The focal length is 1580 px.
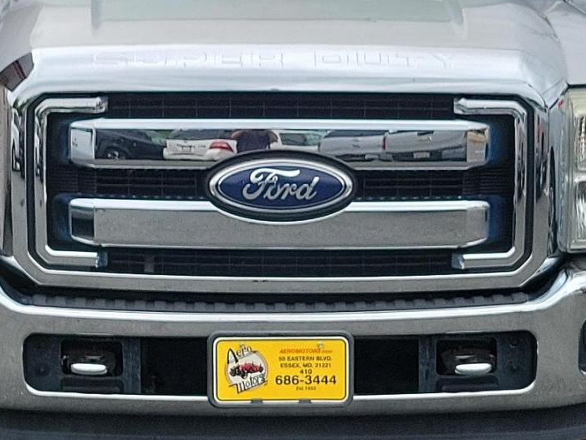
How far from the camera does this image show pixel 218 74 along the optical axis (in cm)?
366

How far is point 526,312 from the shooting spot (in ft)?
12.3

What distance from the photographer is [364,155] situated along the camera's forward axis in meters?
3.69

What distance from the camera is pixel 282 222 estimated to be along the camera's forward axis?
3.70 m

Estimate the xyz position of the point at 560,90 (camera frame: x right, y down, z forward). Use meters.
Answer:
(0.64, -0.31, 3.80)

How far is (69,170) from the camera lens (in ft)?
12.2

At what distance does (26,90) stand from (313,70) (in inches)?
26.5

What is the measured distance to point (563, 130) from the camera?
3786 mm

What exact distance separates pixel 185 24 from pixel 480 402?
1.17 meters

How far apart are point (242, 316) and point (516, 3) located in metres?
1.36

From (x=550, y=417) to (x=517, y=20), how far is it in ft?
3.41

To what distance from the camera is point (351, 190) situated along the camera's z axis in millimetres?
3708

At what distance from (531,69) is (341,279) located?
67 cm

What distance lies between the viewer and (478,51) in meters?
3.78

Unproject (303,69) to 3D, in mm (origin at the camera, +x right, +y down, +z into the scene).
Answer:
(23, -350, 3669)

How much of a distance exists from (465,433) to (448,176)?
0.62 metres

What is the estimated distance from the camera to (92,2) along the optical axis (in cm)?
426

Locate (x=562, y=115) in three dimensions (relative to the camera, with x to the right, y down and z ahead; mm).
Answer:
(642, -249, 3788)
